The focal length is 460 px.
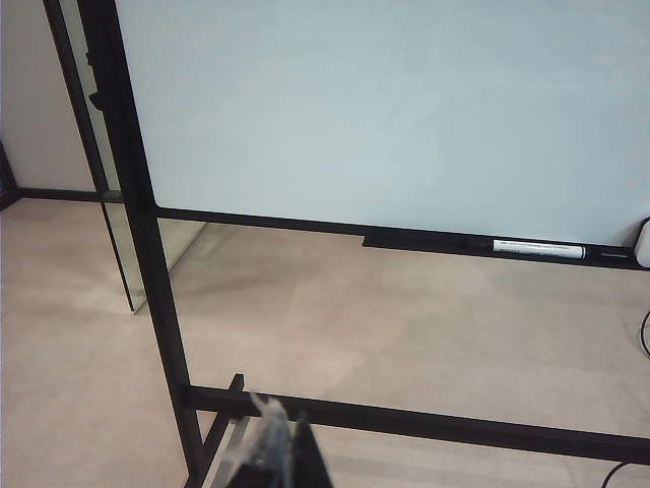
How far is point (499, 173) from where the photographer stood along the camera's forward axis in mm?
550

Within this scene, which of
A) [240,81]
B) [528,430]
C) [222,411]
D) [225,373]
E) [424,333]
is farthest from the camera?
[424,333]

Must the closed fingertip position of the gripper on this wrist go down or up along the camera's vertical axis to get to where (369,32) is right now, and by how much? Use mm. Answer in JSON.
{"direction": "up", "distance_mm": 265}

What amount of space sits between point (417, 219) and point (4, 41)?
2188mm

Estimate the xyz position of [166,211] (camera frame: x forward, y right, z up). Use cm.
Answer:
(64.8, -23.5, 4.7)

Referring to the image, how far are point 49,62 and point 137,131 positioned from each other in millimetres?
1811

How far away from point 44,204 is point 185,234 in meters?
0.869

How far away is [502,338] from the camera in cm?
144.5

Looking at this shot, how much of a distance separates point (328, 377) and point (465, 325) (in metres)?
0.495

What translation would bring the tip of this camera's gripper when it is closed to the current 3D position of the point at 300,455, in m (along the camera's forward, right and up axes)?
(-0.013, 0.003, 0.001)

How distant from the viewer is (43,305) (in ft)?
5.272

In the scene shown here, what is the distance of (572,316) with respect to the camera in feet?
5.028

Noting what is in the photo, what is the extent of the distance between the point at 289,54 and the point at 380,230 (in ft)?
0.794

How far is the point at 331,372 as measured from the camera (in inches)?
51.94

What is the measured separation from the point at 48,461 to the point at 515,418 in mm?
1139

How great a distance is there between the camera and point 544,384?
50.23 inches

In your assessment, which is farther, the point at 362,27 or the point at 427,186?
the point at 427,186

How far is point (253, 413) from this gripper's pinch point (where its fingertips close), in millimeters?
802

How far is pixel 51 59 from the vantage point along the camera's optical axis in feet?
6.464

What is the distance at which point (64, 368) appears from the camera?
4.410 ft

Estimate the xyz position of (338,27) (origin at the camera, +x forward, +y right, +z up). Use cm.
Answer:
(49.5, 0.5, 23.2)

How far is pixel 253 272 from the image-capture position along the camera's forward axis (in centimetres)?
176.9

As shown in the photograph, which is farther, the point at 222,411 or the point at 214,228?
the point at 214,228

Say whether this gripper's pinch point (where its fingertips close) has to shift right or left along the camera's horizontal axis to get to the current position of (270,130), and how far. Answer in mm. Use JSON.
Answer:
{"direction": "left", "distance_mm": 68}

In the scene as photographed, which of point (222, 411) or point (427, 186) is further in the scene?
point (222, 411)

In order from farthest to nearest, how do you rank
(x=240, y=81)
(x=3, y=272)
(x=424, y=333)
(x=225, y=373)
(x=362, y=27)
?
1. (x=3, y=272)
2. (x=424, y=333)
3. (x=225, y=373)
4. (x=240, y=81)
5. (x=362, y=27)

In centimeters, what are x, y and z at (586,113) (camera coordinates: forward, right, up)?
(50.1, 27.3, 14.3)
